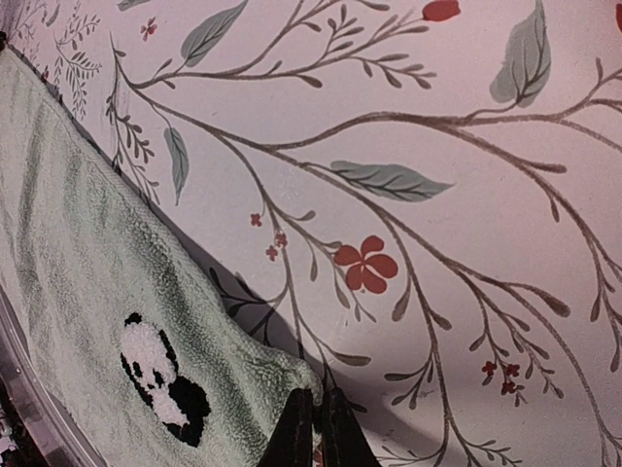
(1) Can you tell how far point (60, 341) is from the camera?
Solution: Close to 18.4 cm.
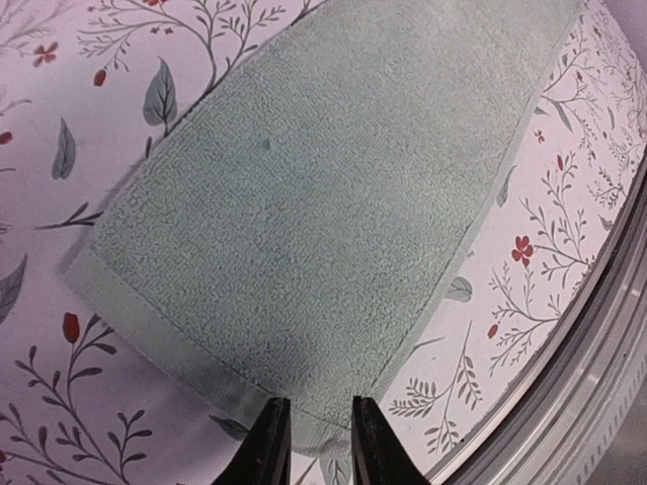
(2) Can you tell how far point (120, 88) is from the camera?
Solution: Close to 11.4 cm.
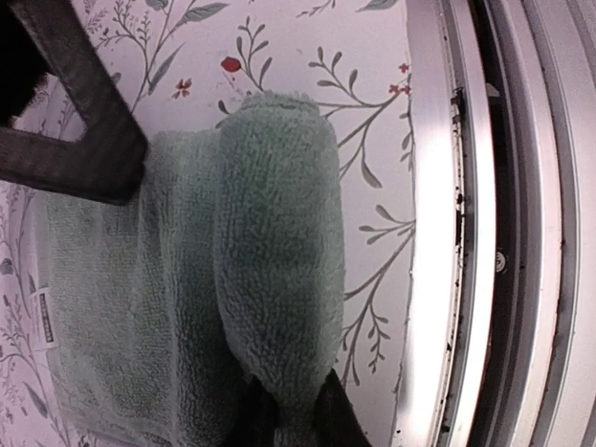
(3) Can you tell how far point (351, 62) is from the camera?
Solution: Close to 11.9 cm.
